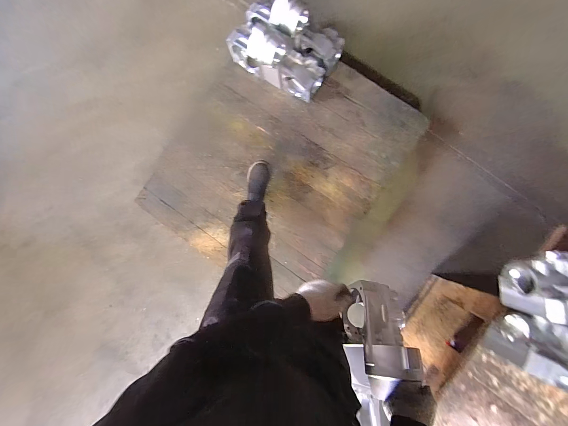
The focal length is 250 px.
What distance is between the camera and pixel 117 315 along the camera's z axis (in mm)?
1416

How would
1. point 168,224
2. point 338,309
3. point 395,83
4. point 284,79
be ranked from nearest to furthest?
point 338,309, point 284,79, point 168,224, point 395,83

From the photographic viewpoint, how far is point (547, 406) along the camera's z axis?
795 millimetres

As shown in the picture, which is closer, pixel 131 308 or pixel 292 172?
pixel 292 172

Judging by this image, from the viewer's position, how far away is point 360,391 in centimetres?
74.6

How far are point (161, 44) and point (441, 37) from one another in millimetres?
1675

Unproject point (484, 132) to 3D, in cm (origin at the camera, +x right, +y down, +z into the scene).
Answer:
(120.6, -48.2, 150.4)

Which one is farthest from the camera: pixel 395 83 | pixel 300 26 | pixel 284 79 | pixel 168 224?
pixel 395 83

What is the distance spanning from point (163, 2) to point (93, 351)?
83.77 inches

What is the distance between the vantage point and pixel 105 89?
1543mm

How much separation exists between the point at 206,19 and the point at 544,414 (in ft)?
7.710

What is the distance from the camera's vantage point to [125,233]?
1.452 meters

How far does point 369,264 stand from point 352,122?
761 millimetres

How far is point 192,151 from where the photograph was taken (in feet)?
4.316

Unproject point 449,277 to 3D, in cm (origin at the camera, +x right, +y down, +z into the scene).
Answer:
(77.3, 30.0, 116.7)

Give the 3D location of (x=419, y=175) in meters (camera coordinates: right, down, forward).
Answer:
(0.771, -0.213, 1.423)

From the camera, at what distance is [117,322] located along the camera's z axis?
142.3 cm

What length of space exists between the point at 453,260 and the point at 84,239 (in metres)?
2.008

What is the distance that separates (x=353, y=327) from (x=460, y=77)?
5.162 ft

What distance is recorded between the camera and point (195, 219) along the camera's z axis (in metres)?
1.297

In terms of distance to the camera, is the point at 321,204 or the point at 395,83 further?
the point at 395,83

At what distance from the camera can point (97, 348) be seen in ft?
4.891

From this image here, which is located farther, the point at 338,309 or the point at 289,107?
the point at 289,107
